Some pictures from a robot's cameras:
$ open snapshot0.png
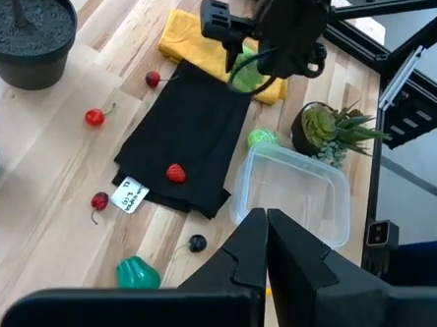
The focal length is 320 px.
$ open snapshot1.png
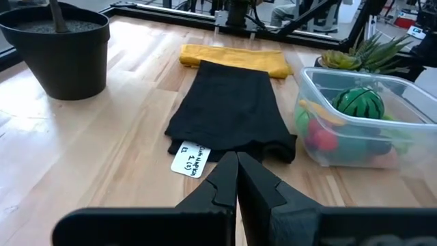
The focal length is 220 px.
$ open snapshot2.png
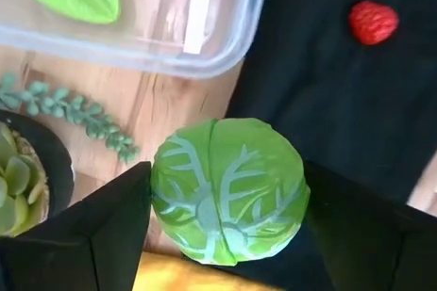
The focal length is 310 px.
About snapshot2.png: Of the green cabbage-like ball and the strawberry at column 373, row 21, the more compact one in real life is the strawberry.
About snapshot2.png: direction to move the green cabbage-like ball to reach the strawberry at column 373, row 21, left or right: right
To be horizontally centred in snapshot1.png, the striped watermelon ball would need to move left.
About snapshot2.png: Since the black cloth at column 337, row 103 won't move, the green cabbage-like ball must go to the right in the image to meet it.
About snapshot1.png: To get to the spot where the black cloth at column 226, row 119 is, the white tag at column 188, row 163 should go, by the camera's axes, 45 mm right, 52 mm up and 66 mm forward.
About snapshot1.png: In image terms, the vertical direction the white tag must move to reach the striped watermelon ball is up.
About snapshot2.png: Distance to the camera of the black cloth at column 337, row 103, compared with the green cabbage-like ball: farther.
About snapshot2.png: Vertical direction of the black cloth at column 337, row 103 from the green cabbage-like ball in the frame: up
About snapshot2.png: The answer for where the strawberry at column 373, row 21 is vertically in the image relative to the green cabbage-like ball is up.
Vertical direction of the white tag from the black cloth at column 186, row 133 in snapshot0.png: down
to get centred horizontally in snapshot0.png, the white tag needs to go right.
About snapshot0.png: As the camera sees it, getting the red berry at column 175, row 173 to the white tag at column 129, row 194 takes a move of 59 mm left, 29 mm down and 20 mm back.
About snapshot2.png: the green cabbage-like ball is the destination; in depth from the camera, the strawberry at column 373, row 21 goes closer
